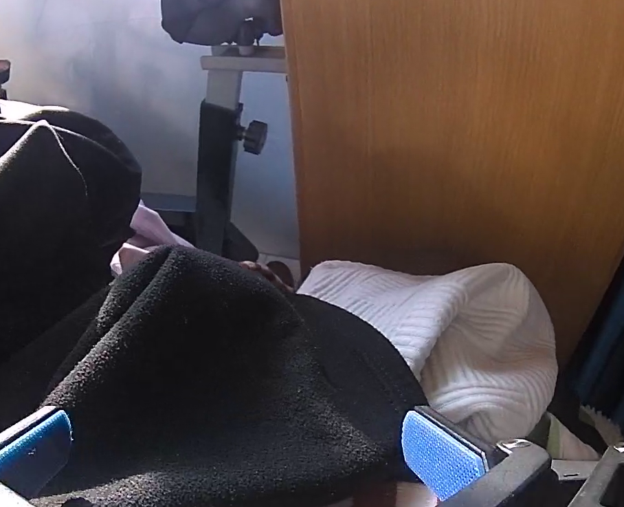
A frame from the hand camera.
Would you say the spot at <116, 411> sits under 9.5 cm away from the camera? No
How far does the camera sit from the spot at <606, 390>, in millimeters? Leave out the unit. 472
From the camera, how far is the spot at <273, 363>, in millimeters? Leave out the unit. 184
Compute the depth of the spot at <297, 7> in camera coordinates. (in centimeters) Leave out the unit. 33.6
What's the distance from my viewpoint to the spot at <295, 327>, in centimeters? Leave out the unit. 20.0
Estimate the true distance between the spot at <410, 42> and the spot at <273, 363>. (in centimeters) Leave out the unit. 25.6
